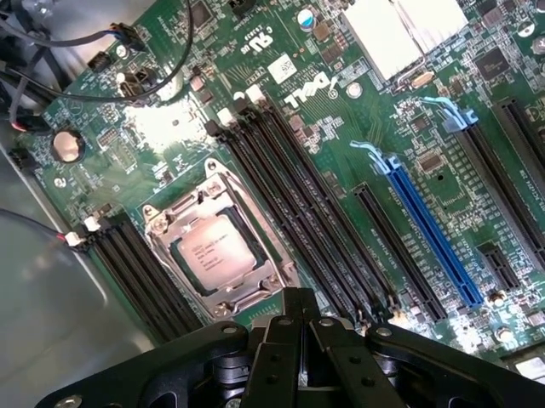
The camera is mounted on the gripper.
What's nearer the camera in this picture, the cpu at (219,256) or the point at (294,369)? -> It's the point at (294,369).
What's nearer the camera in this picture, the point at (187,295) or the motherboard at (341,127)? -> It's the motherboard at (341,127).
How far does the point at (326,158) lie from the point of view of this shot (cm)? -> Maybe 19.4 centimetres.
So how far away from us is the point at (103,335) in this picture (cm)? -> The camera is 22.5 centimetres from the point at (103,335).
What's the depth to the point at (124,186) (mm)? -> 226 millimetres.
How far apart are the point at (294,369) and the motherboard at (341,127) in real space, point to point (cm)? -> Looks like 14.1 centimetres.
